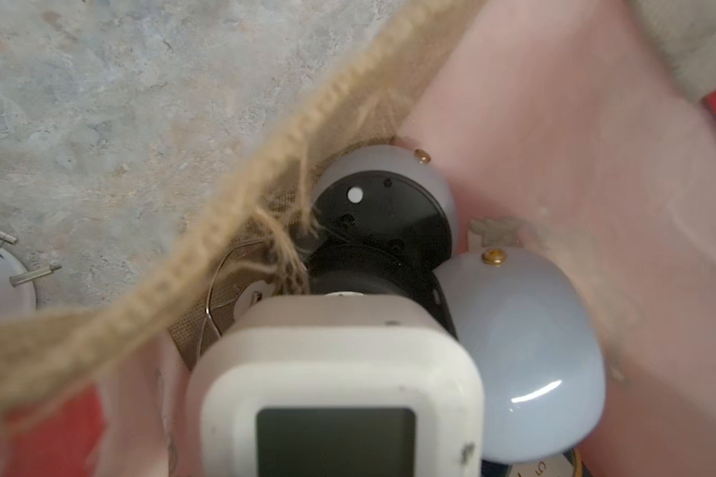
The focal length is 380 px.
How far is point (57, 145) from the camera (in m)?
0.27
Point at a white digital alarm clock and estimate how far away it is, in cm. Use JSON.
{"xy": [336, 390], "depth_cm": 6.3}
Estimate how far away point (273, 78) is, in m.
0.32
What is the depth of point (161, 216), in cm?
27.5
